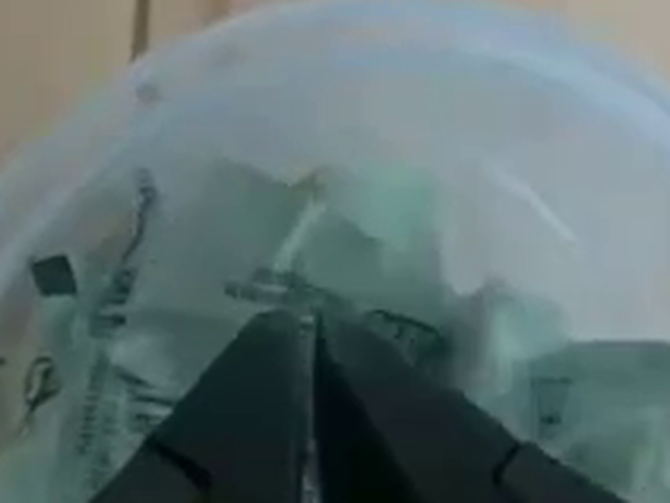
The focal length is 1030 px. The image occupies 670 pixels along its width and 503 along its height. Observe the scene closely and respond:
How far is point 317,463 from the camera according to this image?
98 millimetres

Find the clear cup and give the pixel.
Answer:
[349,292]

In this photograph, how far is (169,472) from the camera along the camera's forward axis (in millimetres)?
71

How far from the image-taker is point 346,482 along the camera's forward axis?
0.091m

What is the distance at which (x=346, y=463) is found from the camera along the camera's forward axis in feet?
0.296

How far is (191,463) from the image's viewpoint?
7.2 cm

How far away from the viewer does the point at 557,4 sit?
0.211 metres

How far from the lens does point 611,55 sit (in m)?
0.214

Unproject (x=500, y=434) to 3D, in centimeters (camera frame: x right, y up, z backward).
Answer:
(1.2, -1.4, -8.0)

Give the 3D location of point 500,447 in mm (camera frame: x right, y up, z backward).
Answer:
(12, -14, -77)

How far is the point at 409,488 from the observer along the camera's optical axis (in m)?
0.073
